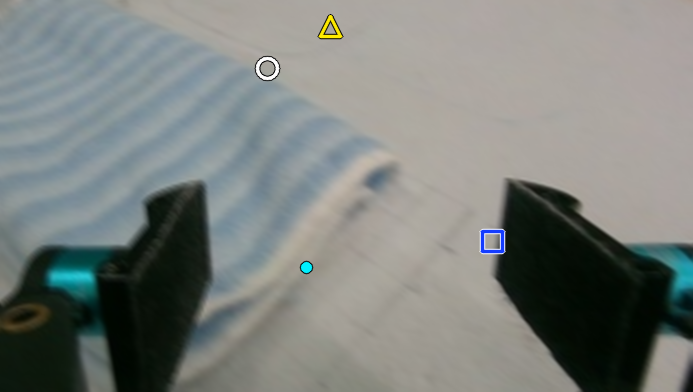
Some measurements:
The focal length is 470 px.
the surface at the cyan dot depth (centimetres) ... 17.6
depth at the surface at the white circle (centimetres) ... 27.1
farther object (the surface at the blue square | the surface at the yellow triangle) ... surface at the yellow triangle
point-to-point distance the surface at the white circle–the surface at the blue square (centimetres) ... 16.1
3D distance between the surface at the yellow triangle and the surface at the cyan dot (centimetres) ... 18.8
